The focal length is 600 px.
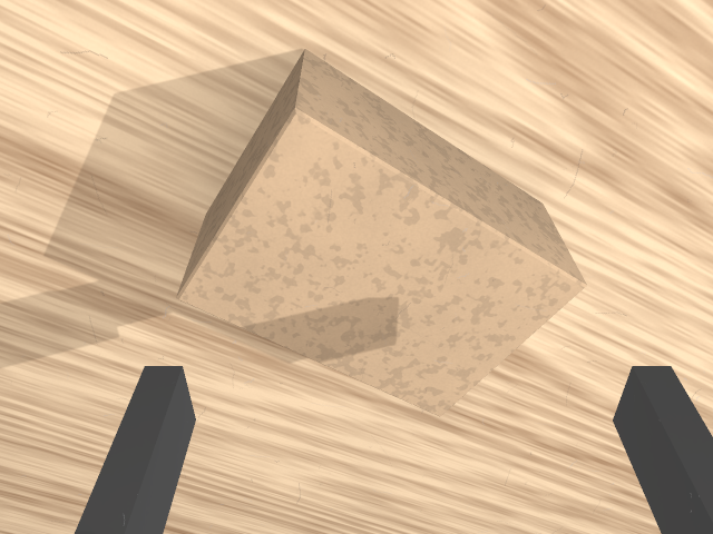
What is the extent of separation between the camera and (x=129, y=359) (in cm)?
24.8

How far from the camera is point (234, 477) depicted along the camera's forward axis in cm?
29.8

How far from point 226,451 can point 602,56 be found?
23.0 cm

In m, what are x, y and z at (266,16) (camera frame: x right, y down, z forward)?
(-0.025, -0.071, 0.169)

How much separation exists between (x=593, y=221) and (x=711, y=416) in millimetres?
134

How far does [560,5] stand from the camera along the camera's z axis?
0.169 metres

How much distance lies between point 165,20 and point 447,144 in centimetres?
9.1

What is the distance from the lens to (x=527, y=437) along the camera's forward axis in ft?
0.930

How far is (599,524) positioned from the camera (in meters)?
0.330

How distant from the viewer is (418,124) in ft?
0.612

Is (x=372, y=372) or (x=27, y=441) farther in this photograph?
(x=27, y=441)

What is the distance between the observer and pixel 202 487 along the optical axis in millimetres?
302

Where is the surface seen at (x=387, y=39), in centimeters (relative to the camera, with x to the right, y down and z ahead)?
(0.9, -6.6, 17.4)

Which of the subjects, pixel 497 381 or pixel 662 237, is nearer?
pixel 662 237

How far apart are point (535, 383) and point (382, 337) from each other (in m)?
0.113

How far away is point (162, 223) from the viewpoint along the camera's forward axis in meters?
0.209

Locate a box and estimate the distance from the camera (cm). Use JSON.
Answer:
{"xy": [375, 245], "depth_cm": 15.9}

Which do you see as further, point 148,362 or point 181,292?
point 148,362
